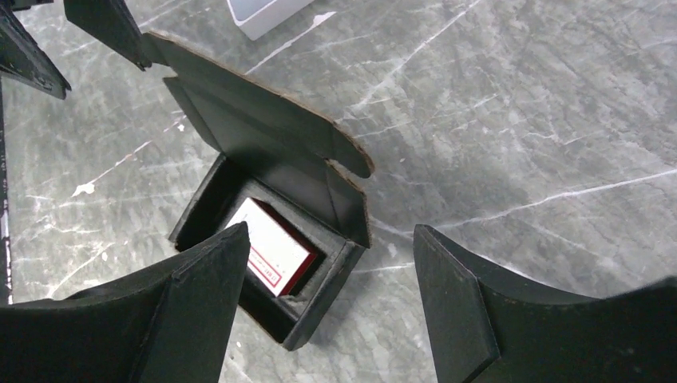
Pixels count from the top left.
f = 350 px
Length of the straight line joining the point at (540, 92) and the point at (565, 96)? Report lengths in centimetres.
About 1.4 cm
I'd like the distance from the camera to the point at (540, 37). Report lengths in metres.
About 0.229 m
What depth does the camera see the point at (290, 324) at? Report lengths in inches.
About 9.7 in
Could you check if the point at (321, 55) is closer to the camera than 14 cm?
No
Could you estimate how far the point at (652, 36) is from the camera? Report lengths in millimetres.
About 206 mm
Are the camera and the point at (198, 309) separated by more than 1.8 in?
Yes
